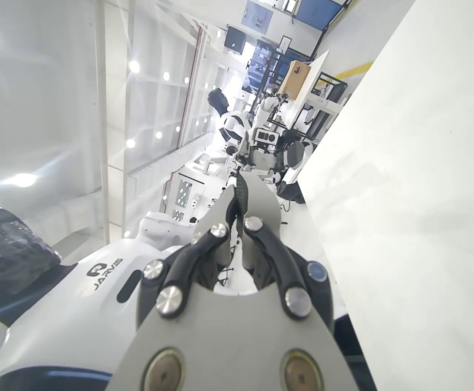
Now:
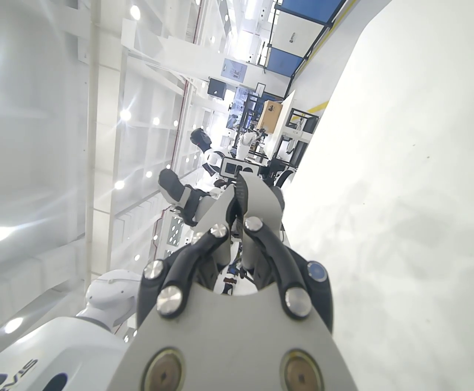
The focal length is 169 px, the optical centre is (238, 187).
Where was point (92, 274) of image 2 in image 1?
[109, 223]
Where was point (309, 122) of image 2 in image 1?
[335, 89]
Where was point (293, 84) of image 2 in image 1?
[324, 40]
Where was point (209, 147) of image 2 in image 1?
[226, 110]
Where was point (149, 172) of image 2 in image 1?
[158, 133]
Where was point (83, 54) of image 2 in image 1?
out of view
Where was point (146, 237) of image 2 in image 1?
[157, 196]
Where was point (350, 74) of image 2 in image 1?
[400, 42]
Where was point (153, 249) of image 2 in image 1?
[162, 207]
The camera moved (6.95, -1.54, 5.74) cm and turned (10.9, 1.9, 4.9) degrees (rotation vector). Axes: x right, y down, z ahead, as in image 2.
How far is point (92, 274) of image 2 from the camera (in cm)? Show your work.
Match in image 1: (109, 223)
Lens distortion: too large to triangulate
Estimated depth ≈ 408.5 cm
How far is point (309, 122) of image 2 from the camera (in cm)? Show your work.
Match in image 1: (335, 89)
Lens distortion: small
With the camera's turn undone = (335, 89) rotated by (-10.9, -1.9, -4.9) degrees = (313, 123)
Shift in x = 313 − 309 = 4 px, too small to triangulate
Estimated depth ≈ 209.6 cm
